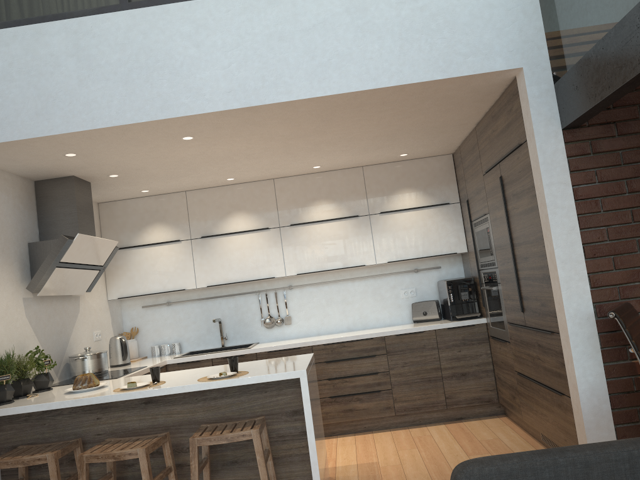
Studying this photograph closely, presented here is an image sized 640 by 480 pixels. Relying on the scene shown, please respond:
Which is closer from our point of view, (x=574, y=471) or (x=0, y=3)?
(x=574, y=471)

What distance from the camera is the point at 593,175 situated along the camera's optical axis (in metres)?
3.16

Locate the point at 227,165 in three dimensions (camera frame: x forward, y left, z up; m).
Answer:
(4.60, 0.76, 0.62)

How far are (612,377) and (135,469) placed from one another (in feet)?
9.19

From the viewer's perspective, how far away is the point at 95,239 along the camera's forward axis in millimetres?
4320

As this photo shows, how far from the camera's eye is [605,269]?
311 cm

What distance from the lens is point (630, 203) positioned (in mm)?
3137

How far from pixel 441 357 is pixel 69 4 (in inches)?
152

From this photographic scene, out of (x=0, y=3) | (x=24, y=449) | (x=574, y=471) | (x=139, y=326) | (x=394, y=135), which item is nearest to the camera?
(x=574, y=471)

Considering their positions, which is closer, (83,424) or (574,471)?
(574,471)

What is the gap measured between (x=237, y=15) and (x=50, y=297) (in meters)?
2.58

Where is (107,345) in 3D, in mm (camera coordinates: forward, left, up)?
(5182, 1978, -982)

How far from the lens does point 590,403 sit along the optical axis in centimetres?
305

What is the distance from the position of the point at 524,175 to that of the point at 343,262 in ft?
7.12

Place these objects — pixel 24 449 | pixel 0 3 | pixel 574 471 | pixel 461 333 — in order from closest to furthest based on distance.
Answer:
1. pixel 574 471
2. pixel 24 449
3. pixel 0 3
4. pixel 461 333

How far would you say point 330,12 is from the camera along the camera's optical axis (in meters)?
3.31

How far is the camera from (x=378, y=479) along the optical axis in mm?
3669

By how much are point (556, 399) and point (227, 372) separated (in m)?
2.01

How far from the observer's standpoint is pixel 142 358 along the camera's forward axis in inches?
213

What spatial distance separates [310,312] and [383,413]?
1.22m

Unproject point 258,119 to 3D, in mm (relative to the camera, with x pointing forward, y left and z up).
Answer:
(3528, 392, 764)

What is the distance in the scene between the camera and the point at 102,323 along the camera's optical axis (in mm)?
5155
